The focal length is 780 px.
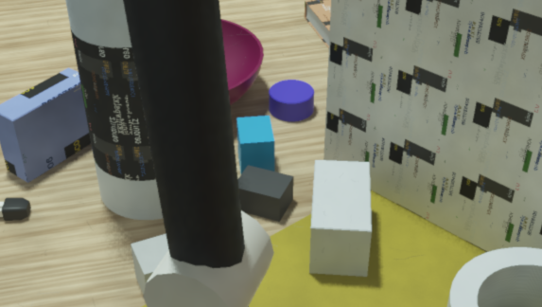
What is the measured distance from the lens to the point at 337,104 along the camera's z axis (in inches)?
24.71

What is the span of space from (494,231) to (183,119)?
0.31 metres

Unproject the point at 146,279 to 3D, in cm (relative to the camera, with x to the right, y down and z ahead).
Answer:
(-8.5, 8.6, 52.4)

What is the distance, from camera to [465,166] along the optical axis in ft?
1.85

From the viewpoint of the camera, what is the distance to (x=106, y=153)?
58.7 cm

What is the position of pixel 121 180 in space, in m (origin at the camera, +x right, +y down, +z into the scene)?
(-0.116, 0.021, 0.596)

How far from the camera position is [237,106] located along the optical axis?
2.461 ft

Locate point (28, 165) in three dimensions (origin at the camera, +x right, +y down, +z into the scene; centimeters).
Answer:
(-20.5, 1.0, 64.8)

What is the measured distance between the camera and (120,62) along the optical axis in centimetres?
53.1

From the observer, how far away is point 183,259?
399 millimetres

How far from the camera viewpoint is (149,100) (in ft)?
1.14

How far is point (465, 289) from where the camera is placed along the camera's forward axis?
0.49 metres

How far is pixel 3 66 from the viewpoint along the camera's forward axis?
81.7 cm
